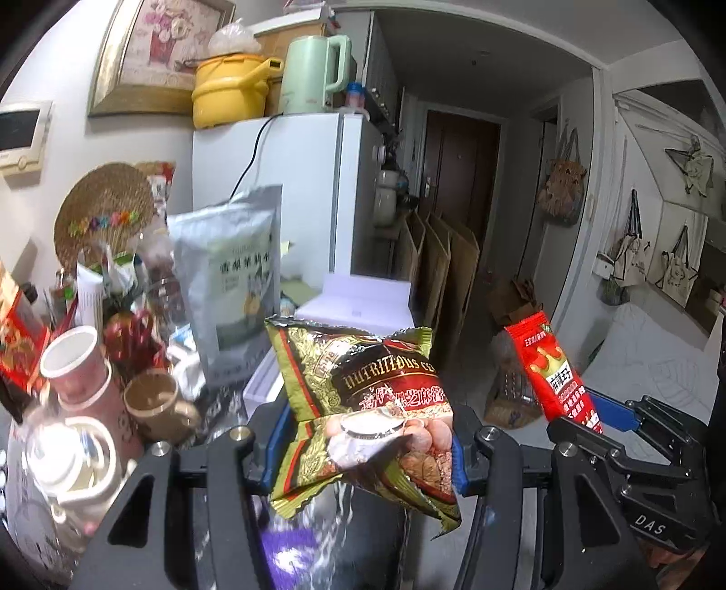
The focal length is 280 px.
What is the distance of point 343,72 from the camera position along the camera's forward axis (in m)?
0.491

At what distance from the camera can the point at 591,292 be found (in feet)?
3.767

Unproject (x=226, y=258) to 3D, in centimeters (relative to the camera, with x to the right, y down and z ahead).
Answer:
(-18.0, -6.6, 33.7)

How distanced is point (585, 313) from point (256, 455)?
1.727 m

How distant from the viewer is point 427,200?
10.545 feet

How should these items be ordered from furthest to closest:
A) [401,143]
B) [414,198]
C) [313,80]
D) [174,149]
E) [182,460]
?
1. [401,143]
2. [414,198]
3. [174,149]
4. [313,80]
5. [182,460]

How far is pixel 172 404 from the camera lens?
0.866 feet

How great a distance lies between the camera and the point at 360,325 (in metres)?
0.491

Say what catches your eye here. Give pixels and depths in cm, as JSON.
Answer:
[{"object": "green-gold snack bag", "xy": [363, 408], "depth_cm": 8.2}, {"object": "pouch", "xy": [226, 282], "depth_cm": 34.7}]

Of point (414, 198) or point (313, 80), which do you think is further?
point (414, 198)

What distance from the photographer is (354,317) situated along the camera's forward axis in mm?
514

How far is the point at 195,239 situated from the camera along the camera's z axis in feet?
0.953

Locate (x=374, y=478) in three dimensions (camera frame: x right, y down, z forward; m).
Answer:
(0.004, 0.051, 0.072)

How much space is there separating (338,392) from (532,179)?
293.5 cm

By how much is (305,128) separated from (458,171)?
9.842 ft

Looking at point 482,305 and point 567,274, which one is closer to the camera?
point 567,274

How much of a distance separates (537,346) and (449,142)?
3.451m

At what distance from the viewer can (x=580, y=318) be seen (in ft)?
4.022
